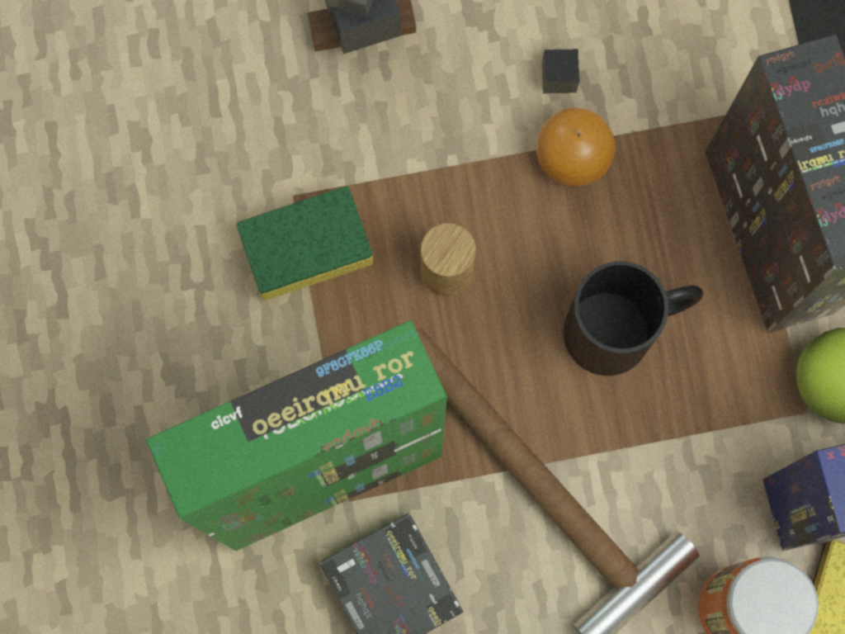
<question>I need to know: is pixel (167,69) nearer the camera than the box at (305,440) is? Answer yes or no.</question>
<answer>No.</answer>
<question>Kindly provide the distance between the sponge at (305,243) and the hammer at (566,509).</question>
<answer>About 1.0 feet.</answer>
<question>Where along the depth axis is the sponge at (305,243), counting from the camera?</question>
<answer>About 4.3 feet.</answer>
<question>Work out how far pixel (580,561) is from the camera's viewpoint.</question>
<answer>About 4.2 feet.</answer>
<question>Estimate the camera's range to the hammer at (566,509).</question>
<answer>About 4.2 feet.</answer>
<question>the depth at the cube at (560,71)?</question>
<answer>About 4.4 feet.</answer>
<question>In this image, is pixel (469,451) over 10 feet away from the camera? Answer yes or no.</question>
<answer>No.</answer>
